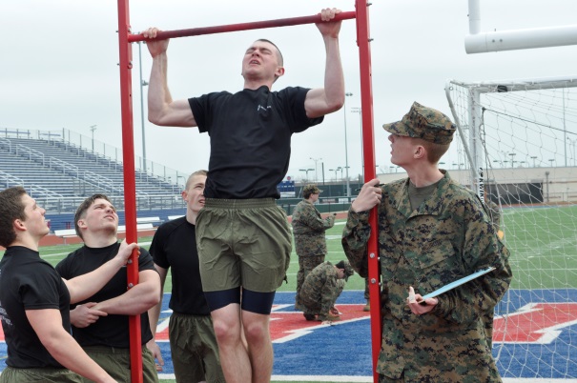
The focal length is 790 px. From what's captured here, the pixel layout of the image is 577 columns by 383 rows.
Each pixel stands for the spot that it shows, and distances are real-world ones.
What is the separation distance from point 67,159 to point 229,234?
140ft

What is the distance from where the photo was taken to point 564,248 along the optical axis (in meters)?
19.7

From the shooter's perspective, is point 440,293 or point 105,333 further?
point 105,333

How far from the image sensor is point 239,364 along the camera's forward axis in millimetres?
3695

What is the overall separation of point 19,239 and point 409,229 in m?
1.70

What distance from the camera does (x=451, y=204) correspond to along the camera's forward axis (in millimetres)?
3295

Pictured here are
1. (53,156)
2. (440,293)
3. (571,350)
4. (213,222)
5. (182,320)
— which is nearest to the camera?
(440,293)

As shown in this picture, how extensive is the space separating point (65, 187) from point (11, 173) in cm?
260

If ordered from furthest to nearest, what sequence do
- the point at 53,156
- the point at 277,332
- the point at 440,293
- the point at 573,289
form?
the point at 53,156, the point at 573,289, the point at 277,332, the point at 440,293

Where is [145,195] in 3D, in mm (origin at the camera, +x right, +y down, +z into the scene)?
(-6997, 210, 38406)

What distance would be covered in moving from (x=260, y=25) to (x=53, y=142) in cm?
4497

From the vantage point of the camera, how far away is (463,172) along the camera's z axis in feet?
29.0

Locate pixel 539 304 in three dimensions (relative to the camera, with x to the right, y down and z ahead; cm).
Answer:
(343, 155, 1074)

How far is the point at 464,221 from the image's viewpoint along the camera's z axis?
328cm

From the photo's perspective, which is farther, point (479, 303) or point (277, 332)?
point (277, 332)

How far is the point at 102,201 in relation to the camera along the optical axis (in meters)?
4.31

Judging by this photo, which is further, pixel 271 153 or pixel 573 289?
pixel 573 289

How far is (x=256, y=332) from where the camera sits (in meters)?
3.69

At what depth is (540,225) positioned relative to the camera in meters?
28.3

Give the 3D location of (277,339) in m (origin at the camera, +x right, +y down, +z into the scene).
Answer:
(-0.13, 1.65, 8.72)

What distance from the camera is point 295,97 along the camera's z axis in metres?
3.79

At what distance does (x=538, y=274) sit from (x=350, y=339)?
23.7 ft

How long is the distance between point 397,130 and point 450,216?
17.5 inches
